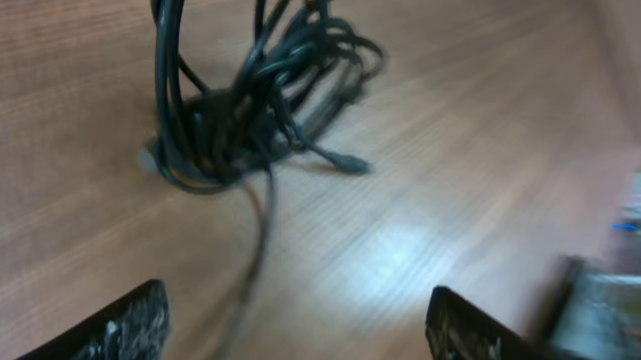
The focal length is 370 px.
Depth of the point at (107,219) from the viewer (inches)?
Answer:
Roughly 6.1 in.
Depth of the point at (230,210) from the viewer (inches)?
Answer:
Roughly 7.5 in.
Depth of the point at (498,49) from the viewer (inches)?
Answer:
Roughly 14.7 in.
